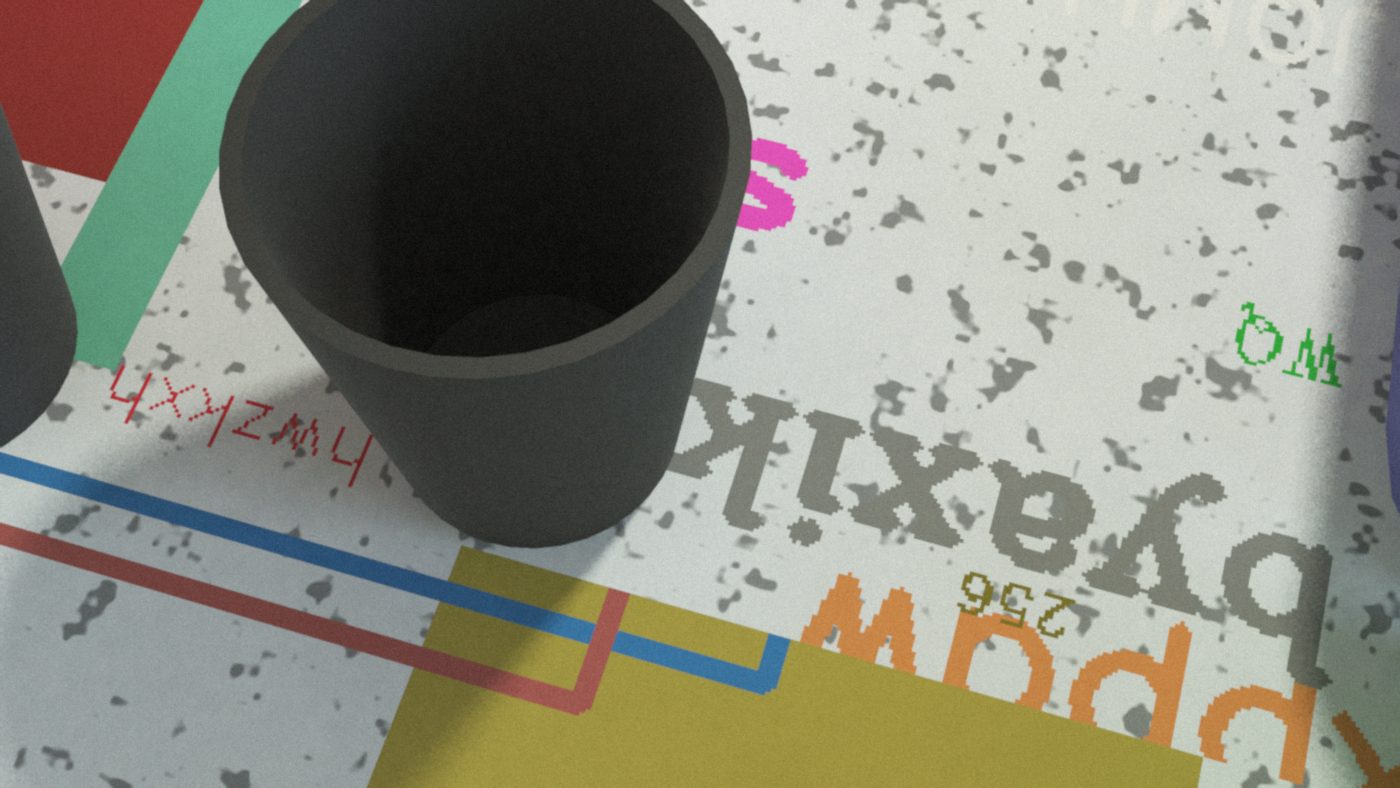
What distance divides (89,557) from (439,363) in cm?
10.7

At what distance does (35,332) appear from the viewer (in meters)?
0.297

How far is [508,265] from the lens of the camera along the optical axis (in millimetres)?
312

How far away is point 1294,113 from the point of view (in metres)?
0.341

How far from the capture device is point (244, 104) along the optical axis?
244 millimetres

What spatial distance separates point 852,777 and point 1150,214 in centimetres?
11.9

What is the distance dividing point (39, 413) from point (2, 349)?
26 millimetres

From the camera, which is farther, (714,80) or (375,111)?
(375,111)

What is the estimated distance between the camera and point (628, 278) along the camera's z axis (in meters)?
0.306

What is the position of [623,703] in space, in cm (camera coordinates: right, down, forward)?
(-1.2, 4.9, 29.0)

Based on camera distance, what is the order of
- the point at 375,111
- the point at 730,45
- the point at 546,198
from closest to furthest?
the point at 375,111
the point at 546,198
the point at 730,45

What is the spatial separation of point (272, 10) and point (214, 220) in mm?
49

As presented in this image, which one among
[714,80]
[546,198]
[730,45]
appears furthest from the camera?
[730,45]

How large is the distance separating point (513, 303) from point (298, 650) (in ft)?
0.231

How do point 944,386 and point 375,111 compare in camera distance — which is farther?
point 944,386

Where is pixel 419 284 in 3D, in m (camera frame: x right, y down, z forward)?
(-0.047, -0.018, 0.303)

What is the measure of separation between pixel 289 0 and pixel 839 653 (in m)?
0.168

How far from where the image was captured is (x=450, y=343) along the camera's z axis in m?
0.315

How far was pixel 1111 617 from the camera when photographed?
296mm

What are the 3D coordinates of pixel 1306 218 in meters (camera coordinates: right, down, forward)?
(0.110, -0.032, 0.331)

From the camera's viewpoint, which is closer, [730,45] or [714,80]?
[714,80]

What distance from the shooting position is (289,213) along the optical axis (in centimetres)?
25.7

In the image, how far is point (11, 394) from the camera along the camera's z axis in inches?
11.83
